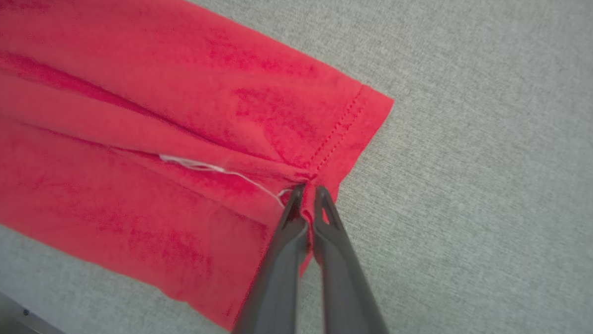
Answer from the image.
Relative to the camera, the stitched red hem at pixel (340, 126) sits at a depth of 11.7 cm.
The direct distance between the stitched red hem at pixel (340, 126) and the surface at (188, 135) works out to 7.2 cm.
The distance between the lens and the surface at (342, 7) is 12.9 cm.
Looking through the camera, the surface at (277, 102) is about 11.6 cm away.
Straight-line distance, the surface at (201, 93) to the surface at (342, 7): 8.8 cm.
A straight line from the surface at (194, 264) to the surface at (277, 102) would be 8.5 cm long.
